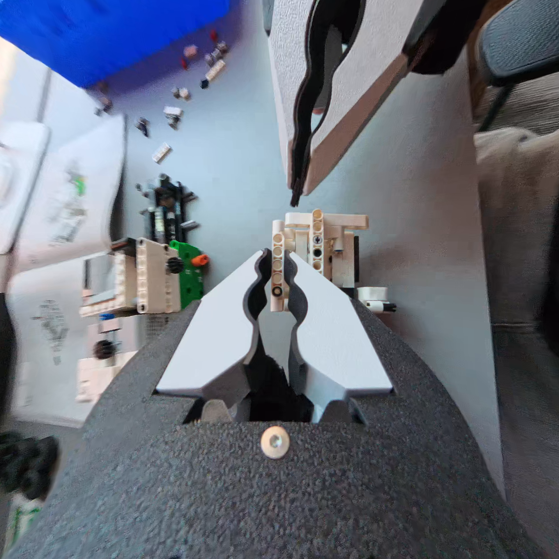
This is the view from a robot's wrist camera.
- Work out how far the grey table at [235, 169] is from the small white sub-assembly at [326, 241].
- roughly 13.4 centimetres
- What's the spatial distance between point [537, 133] and point [133, 337]?
- roughly 120.7 centimetres
- Distance between point [37, 495] and the blue bin at [105, 30] please
- roughly 53.6 centimetres
- How far into the scene is the small white sub-assembly at [326, 241], counting from the camera?
- roughly 15.6 centimetres
- Work out how far the grey table at [235, 169] is from the camera's viewpoint.
- roughly 23.0 centimetres
- If I'm looking through this camera, how far away is point [121, 341]?
- roughly 16.4 centimetres
